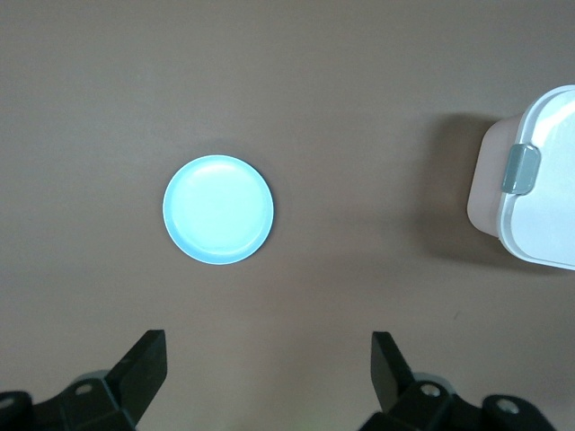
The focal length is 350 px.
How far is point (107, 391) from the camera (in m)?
0.10
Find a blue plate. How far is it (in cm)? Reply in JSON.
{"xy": [218, 204], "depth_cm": 59.9}
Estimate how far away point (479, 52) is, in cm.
58.1
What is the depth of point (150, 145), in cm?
58.6
